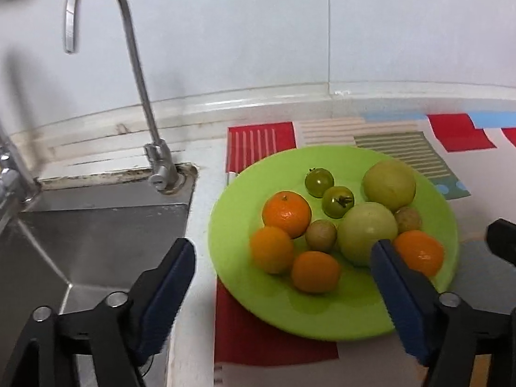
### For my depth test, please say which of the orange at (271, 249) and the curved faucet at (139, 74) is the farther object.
The curved faucet, by depth.

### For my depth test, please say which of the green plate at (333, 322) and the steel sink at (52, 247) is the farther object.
The steel sink, by depth.

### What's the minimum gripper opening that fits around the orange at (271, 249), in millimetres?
My estimate is 31 mm.

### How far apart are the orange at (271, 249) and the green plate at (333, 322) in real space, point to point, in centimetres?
Around 6.7 cm.

